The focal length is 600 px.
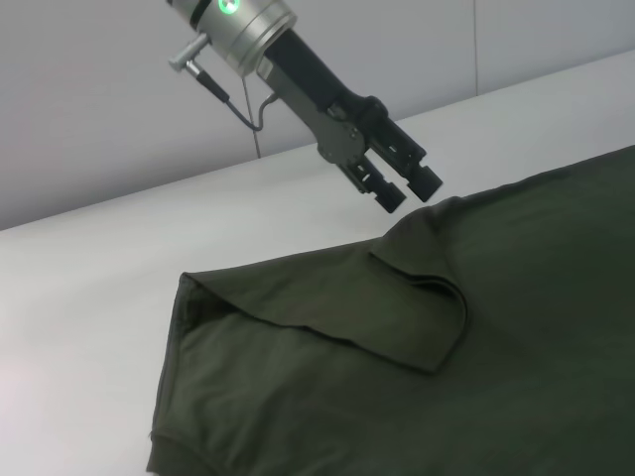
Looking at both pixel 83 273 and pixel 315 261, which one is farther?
pixel 83 273

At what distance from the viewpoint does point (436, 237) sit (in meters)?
0.529

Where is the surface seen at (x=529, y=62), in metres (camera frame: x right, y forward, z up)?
(0.349, 1.025, 0.301)

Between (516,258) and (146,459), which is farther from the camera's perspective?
(516,258)

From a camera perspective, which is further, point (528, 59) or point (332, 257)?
point (528, 59)

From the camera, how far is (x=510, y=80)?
102.4cm

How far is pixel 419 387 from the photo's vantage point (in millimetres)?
365

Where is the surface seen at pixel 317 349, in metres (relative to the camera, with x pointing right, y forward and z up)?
(-0.004, 0.415, -0.075)

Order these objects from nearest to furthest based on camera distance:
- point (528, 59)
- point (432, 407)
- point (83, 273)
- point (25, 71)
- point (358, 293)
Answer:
point (432, 407) < point (358, 293) < point (83, 273) < point (25, 71) < point (528, 59)

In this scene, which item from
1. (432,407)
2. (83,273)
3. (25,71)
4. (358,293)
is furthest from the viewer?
(25,71)

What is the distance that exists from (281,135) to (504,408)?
0.650 metres

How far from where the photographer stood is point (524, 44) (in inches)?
39.62

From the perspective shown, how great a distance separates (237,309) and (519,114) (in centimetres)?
56.2

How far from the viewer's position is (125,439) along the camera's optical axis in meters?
0.383

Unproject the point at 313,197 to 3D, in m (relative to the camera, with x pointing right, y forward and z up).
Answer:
(-0.012, 0.696, 0.050)

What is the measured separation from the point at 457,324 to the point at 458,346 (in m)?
0.024

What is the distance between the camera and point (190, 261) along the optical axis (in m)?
0.596

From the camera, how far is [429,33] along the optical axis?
938 millimetres

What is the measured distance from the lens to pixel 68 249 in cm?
67.6

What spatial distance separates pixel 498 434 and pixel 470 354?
0.071 metres

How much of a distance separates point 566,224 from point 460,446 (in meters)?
0.278

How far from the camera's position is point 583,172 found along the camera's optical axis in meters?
0.625

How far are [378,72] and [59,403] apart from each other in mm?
685
